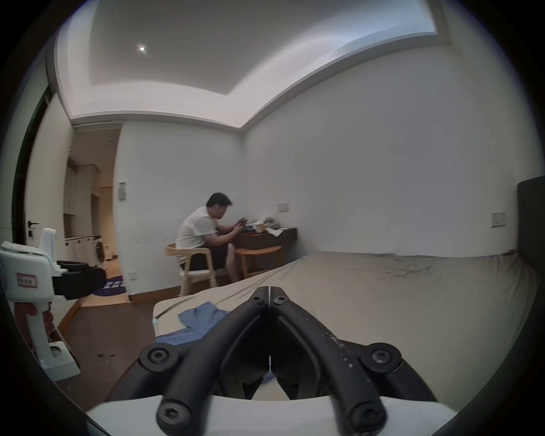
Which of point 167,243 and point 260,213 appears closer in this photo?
point 167,243

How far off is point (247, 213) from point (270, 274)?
1.577 metres

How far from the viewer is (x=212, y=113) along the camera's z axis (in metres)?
2.067

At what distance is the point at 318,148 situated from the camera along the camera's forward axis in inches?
59.24

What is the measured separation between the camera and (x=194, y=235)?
1398 mm

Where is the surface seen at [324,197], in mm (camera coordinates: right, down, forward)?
(510, -209, 1515)

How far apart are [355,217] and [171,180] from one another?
2175 mm

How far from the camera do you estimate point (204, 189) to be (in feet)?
6.939

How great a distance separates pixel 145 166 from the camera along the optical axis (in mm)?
1585

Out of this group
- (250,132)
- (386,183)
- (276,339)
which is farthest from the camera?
(250,132)

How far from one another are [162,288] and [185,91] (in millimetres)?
2600

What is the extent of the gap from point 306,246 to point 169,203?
1774 millimetres

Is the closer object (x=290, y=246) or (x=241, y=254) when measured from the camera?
(x=241, y=254)

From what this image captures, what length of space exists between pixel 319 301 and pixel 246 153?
7.859 feet

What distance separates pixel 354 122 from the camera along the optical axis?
46.30 inches

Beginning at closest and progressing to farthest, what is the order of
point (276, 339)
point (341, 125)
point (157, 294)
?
point (276, 339)
point (341, 125)
point (157, 294)

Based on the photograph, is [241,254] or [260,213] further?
[260,213]

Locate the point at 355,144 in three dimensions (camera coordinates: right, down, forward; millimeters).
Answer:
(731, -653, 1209)

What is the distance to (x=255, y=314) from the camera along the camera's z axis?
0.249ft

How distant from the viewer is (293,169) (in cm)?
177.8

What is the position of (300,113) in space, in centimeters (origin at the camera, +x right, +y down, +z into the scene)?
(31.9, -121.5, 160.6)

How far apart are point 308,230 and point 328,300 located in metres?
1.094

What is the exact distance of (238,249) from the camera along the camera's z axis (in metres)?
1.568
